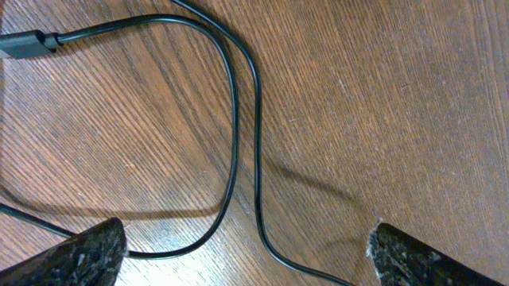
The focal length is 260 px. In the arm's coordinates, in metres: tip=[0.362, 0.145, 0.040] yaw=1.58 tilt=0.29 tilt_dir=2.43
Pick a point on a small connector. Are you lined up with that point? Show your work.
Small connector: at (29, 44)
Where the gripper would land: (236, 183)
Error right in the picture ~ -0.085 m
Error up in the picture ~ 0.069 m
Picture right, in the arm's axes = (cos(yaw), sin(yaw)) = (cos(1.58), sin(1.58)) = (-0.009, 1.000)
Picture up, in the arm's axes = (-sin(yaw), cos(yaw)) = (-1.000, -0.009)
Move = error right * picture right + error up * picture up = -0.085 * (-0.009, 1.000) + 0.069 * (-1.000, -0.009) = (-0.068, -0.086) m
New position = tip + move = (0.362, 0.145) + (-0.068, -0.086) = (0.294, 0.059) m
Distance to move = sqrt((-0.068)**2 + (-0.086)**2) = 0.110 m
Lined up (within 0.02 m)? 0.110 >= 0.02, so no
